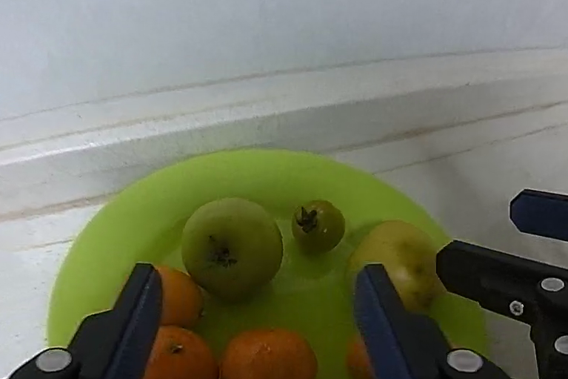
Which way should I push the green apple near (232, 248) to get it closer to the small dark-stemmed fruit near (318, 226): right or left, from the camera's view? right
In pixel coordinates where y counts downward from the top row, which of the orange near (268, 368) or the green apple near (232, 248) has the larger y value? the orange
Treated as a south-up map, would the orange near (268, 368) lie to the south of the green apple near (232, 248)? no
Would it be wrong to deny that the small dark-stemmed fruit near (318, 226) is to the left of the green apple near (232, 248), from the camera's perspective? no
